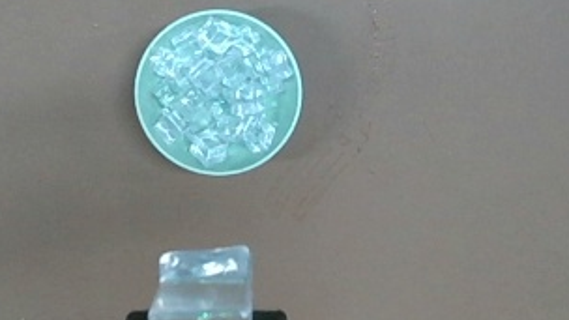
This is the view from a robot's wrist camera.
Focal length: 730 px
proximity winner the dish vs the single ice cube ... The single ice cube.
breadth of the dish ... 13 centimeters.
